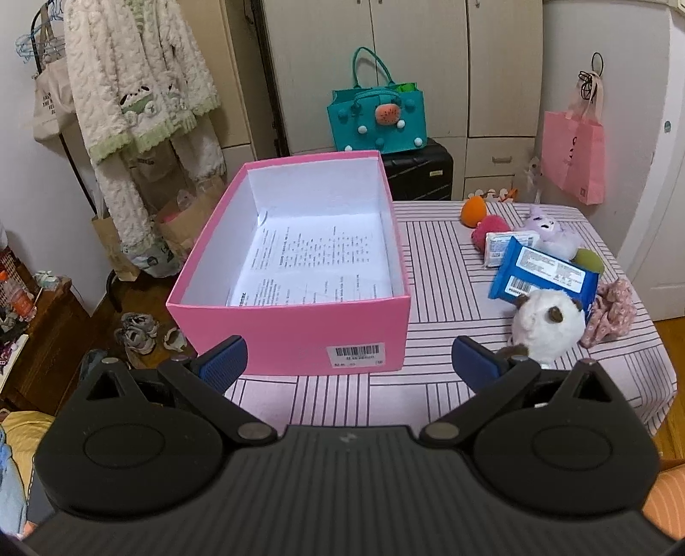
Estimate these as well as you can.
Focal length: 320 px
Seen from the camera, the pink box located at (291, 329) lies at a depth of 255 millimetres.
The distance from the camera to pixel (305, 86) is 984 millimetres.
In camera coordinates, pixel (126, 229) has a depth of 815 millimetres.
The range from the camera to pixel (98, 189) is 1070 millimetres.
